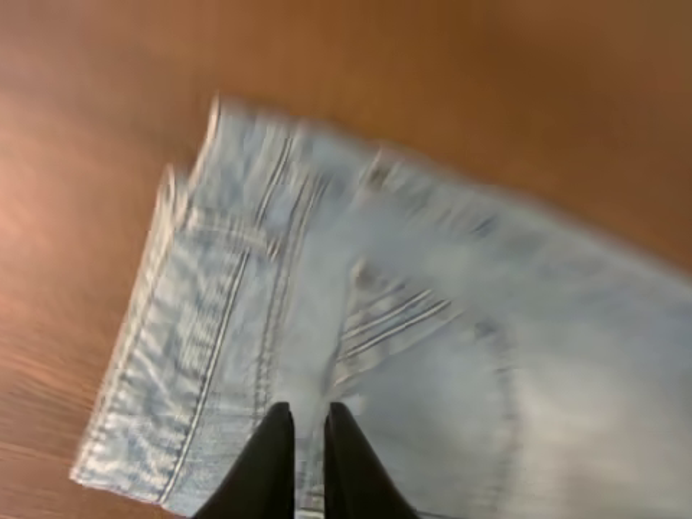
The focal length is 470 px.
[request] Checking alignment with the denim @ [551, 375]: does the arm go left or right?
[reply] right
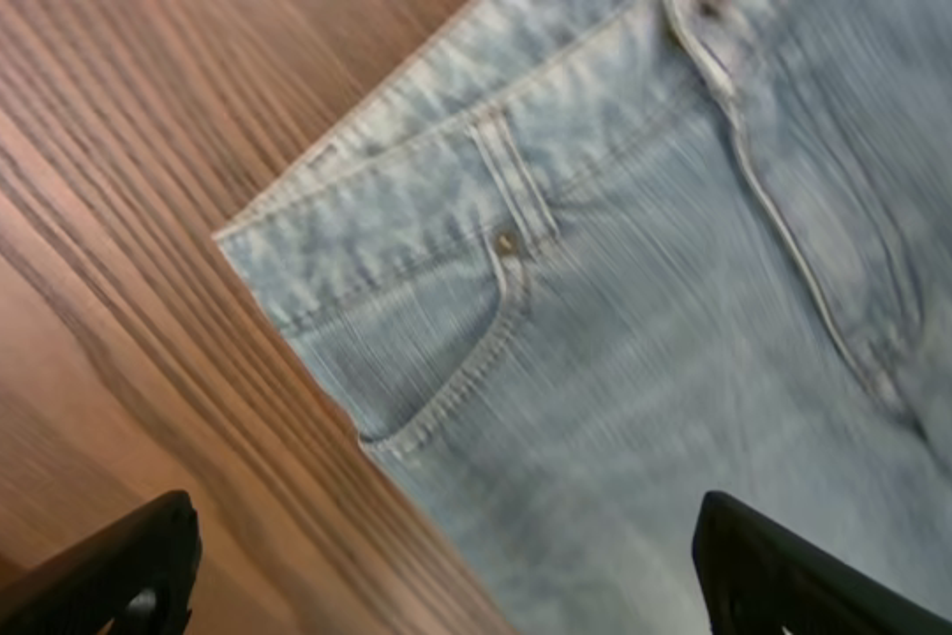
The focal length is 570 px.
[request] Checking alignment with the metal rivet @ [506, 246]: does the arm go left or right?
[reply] right
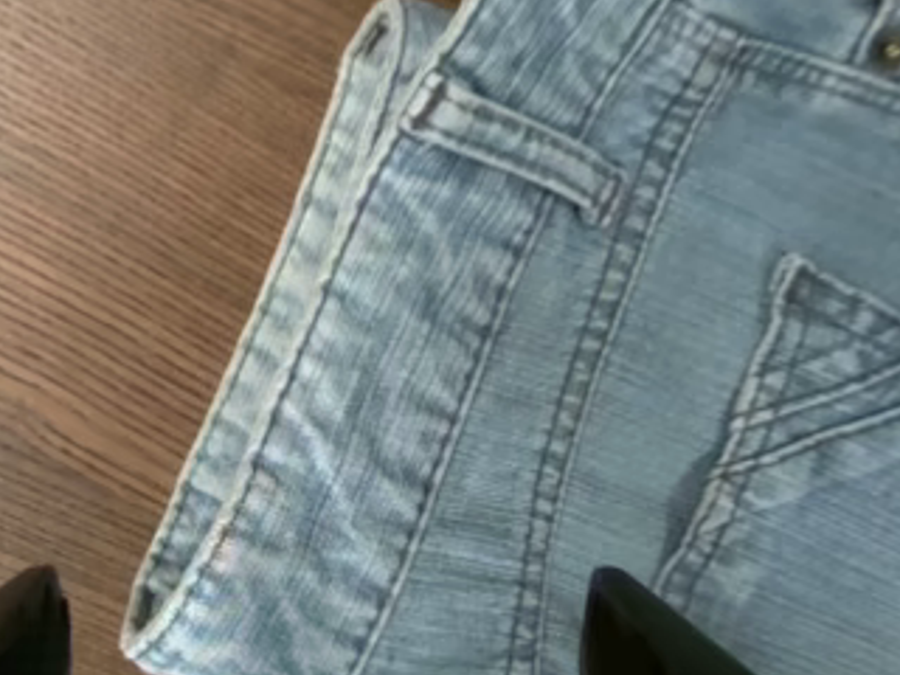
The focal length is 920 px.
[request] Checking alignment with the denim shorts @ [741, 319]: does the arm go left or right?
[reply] right
